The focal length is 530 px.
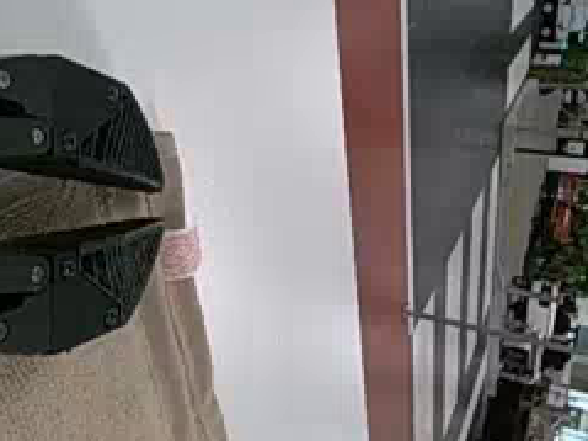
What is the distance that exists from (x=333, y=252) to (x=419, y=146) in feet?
10.402

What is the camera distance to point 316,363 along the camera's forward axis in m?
0.423

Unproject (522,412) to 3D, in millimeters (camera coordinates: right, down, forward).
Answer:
(3691, 3101, 8351)

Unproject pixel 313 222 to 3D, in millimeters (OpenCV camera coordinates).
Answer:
(15, 2, 381)

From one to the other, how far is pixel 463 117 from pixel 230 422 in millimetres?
4379

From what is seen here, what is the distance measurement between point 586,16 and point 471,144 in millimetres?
5137

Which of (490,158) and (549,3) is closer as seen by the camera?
(490,158)

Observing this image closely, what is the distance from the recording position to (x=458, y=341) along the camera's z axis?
5517mm

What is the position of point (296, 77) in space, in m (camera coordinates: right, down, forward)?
(0.002, -0.089, 0.331)

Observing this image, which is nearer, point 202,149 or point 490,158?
point 202,149

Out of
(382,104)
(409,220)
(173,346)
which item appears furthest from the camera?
(409,220)

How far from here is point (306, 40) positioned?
33.4 cm

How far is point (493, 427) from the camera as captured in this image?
827.5cm

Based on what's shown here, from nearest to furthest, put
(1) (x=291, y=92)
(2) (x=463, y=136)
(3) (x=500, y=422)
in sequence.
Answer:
(1) (x=291, y=92)
(2) (x=463, y=136)
(3) (x=500, y=422)

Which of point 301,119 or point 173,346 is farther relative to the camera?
point 301,119

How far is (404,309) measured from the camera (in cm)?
368.8

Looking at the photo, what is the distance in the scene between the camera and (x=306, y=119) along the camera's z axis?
34.9cm

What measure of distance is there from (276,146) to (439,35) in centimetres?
344.8

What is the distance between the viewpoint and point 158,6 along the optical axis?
0.229 metres

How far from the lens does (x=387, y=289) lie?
3.345 metres

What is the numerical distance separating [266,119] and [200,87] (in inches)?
2.33

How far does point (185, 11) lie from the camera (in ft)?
0.797

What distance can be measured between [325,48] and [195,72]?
0.437 feet
